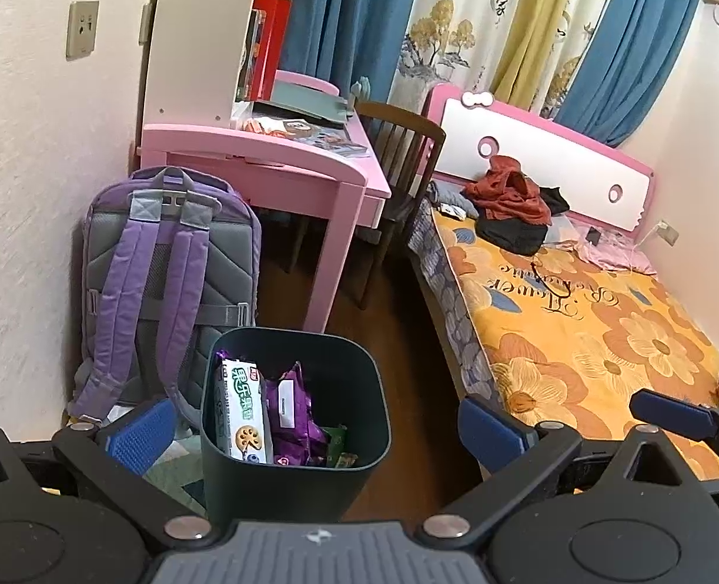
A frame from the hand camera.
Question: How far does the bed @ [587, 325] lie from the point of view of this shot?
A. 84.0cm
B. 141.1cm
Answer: B. 141.1cm

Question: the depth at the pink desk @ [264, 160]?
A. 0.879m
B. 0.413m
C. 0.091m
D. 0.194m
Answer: A. 0.879m

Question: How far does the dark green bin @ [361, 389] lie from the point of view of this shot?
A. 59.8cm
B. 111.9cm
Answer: A. 59.8cm

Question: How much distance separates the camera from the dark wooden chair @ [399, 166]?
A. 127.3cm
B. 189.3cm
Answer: B. 189.3cm

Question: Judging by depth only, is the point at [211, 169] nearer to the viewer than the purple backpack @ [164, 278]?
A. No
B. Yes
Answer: A. No

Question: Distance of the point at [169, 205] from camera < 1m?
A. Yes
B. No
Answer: A. Yes

